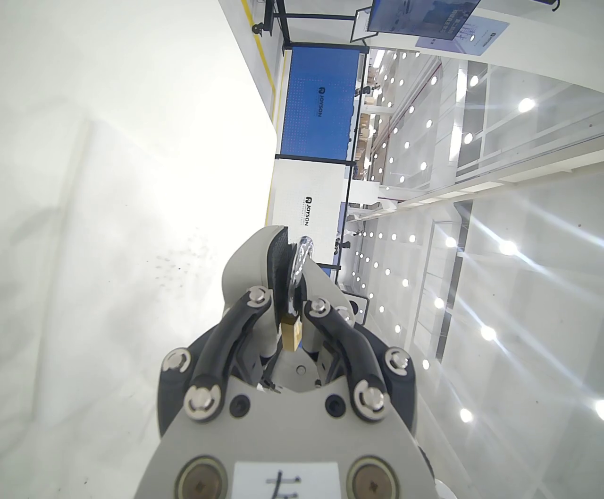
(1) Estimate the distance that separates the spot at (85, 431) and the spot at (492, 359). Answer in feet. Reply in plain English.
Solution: Roughly 21.9 feet in a straight line.
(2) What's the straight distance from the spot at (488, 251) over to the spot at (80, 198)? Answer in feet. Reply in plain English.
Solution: I get 22.7 feet.
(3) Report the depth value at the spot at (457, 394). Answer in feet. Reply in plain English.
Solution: Roughly 16.8 feet from the viewpoint.
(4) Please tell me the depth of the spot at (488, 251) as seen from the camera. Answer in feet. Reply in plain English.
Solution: The spot at (488, 251) sits about 16.9 feet away.
